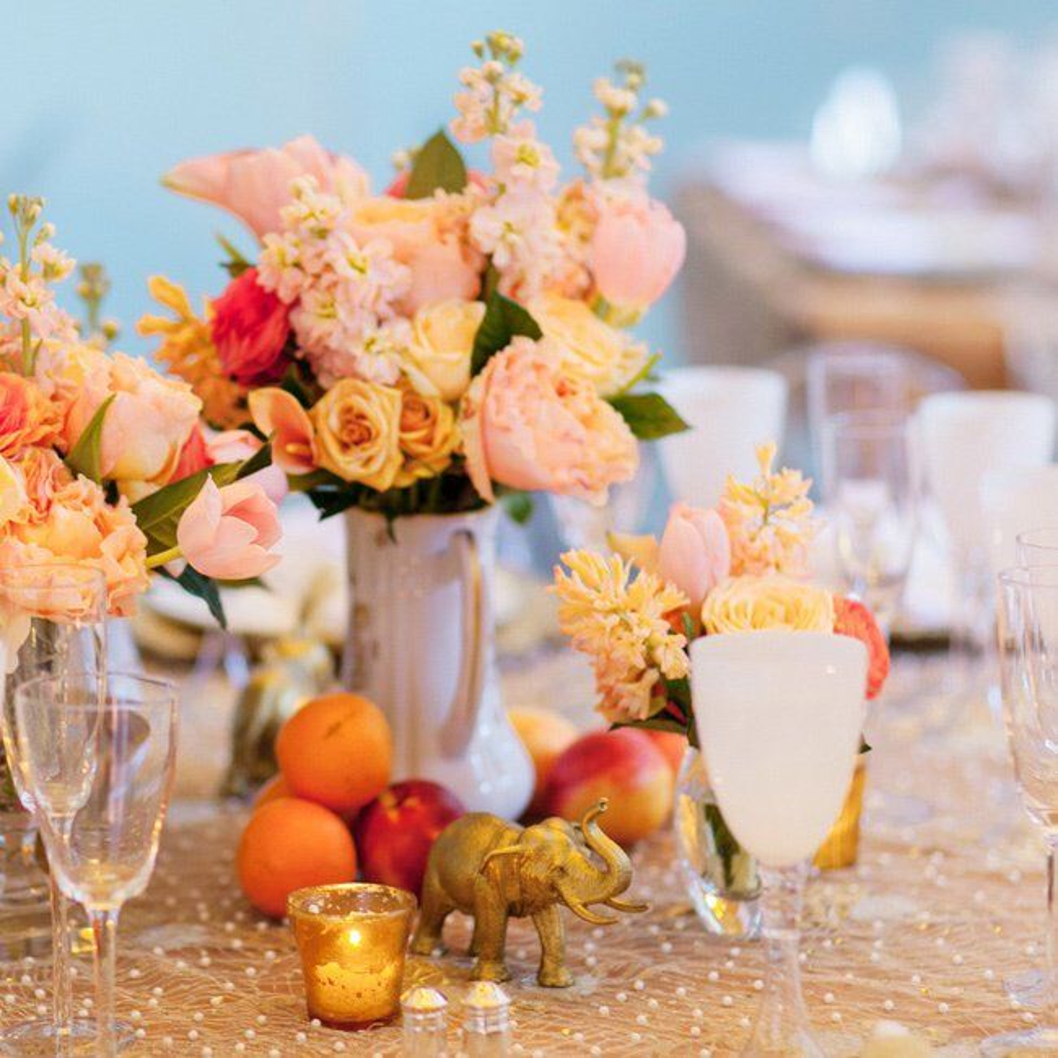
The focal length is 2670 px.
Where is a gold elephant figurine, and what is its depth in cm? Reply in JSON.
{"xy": [521, 886], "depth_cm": 133.7}
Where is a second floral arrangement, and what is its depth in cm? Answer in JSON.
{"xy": [438, 306], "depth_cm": 148.7}
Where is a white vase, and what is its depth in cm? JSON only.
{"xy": [433, 653], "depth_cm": 157.1}
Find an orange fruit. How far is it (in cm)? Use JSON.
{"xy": [336, 751], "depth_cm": 146.3}
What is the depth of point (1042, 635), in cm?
127.9
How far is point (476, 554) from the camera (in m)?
1.567
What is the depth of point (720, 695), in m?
1.185
